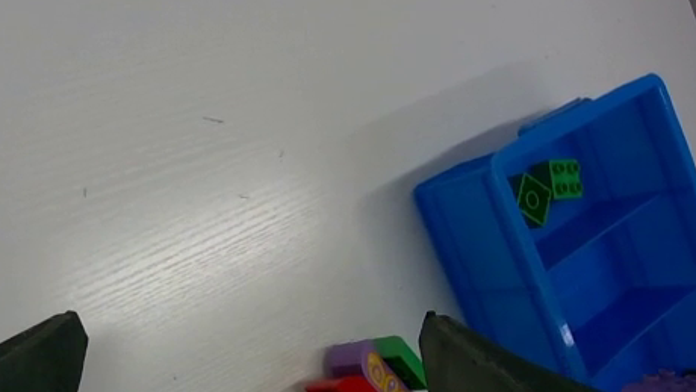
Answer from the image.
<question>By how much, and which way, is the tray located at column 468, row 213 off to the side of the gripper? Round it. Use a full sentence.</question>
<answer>Compared with the fingertips, the tray located at column 468, row 213 sits off to the side by 14 centimetres to the right.</answer>
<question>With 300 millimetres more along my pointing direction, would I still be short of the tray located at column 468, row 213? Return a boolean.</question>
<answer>False</answer>
